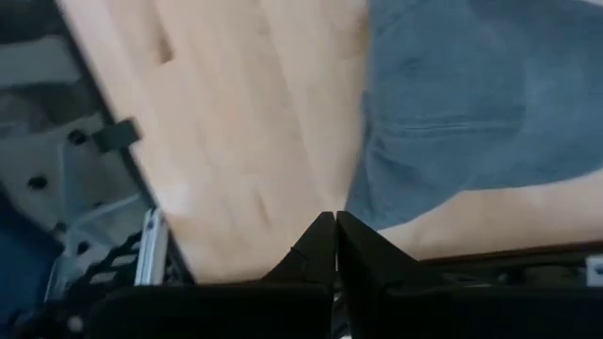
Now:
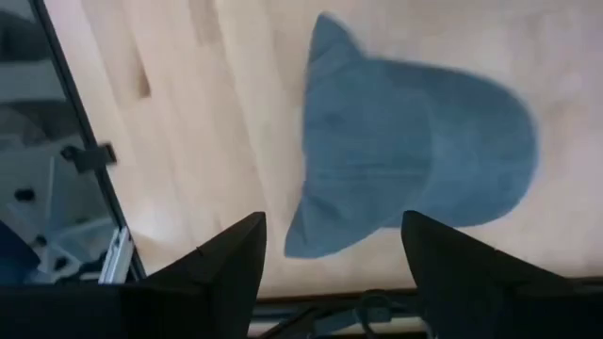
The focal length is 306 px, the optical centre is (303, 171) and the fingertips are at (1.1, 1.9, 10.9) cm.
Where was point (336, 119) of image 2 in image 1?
[416, 63]
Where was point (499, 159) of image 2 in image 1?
out of view
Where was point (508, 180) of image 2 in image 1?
out of view
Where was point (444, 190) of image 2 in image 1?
[537, 143]
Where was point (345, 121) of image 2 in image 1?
[427, 66]
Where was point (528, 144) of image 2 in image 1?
out of view
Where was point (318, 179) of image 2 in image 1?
[392, 138]
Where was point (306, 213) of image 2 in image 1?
[373, 179]
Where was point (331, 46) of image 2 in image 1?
out of view
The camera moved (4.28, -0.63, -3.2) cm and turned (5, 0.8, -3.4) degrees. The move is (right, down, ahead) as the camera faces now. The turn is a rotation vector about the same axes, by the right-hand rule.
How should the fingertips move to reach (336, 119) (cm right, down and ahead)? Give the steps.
Match in image 1: (416, 63)
Lens distortion: small
Without the rotation = (416, 63) rotated by (-5, -0.8, 3.4) degrees = (414, 99)
Disparity in x = 414 - 336 = 78 px
Pixels from centre = 414 - 303 = 111 px
Depth = (focal length × move right - pixels from centre × move ahead) / disparity = (306 × 4.28 - 111 × (-3.2)) / 78 = (1309.68 - (-355.2)) / 78 = 1664.88 / 78 = 21.3 cm
Right of the camera = (x - centre x) × depth / focal length = (336 - 303) × 21.3 / 306 = 2.3 cm
Down from the camera = (y - centre y) × depth / focal length = (119 - 171) × 21.3 / 306 = -3.6 cm
Offset = (right, down, depth) - fingertips = (2.3, -3.6, 21.3) - (1.1, 1.9, 10.9) = (1.2, -5.5, 10.4) cm
Between the fingers? no
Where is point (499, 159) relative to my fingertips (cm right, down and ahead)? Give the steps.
Match in image 1: out of view, so can't triangulate
Depth by eye ≈ 22.3 cm
Right of the camera = (x - centre x) × depth / focal length = (499 - 303) × 22.3 / 306 = 14.3 cm
Down from the camera = (y - centre y) × depth / focal length = (159 - 171) × 22.3 / 306 = -0.9 cm
Offset = (right, down, depth) - fingertips = (14.3, -0.9, 22.3) - (1.1, 1.9, 10.9) = (13.2, -2.8, 11.4) cm
Between the fingers? no
